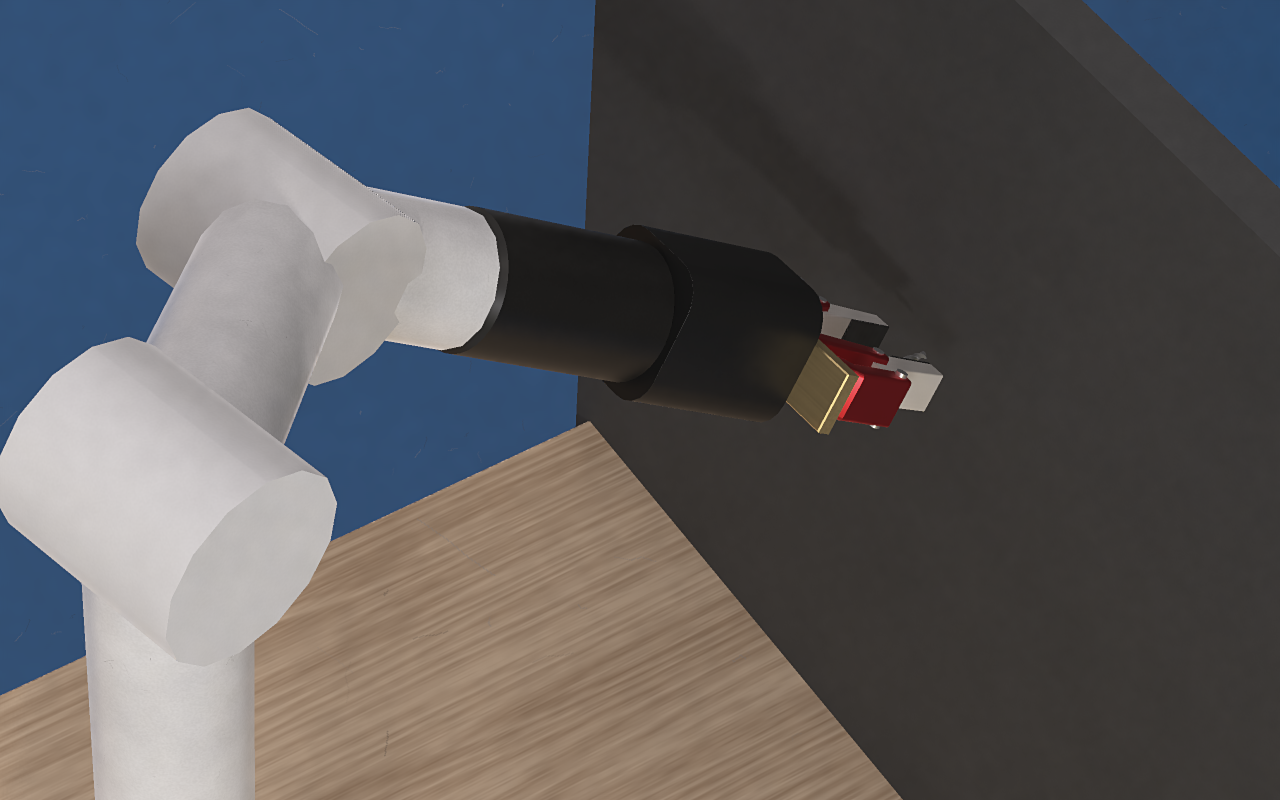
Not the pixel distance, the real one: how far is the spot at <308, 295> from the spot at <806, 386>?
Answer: 0.245 m.
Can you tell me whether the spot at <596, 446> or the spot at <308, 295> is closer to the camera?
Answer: The spot at <308, 295>.
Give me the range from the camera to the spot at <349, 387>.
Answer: 2.892 m.
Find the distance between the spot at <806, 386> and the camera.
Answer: 1.196 m.
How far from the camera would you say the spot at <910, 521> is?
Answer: 1.390 m.
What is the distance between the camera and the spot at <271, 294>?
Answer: 0.991 m.
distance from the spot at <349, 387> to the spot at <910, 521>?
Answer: 1.545 m.
